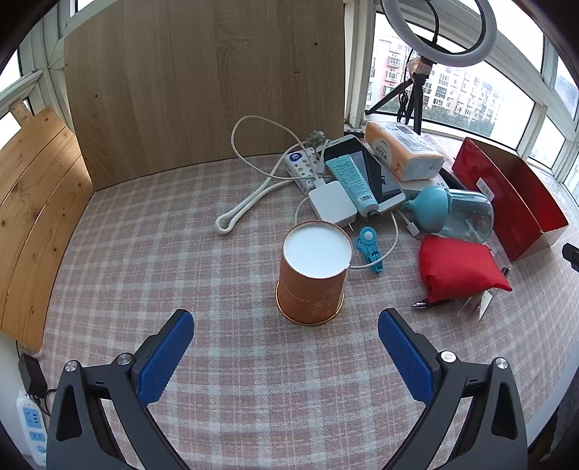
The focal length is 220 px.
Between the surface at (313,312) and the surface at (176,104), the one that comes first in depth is the surface at (313,312).
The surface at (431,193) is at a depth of 0.236 m.
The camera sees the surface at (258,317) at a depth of 0.209 m.
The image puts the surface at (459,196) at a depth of 0.218 m.
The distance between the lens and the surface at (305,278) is 0.147 m.
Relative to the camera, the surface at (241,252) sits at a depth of 0.255 m.
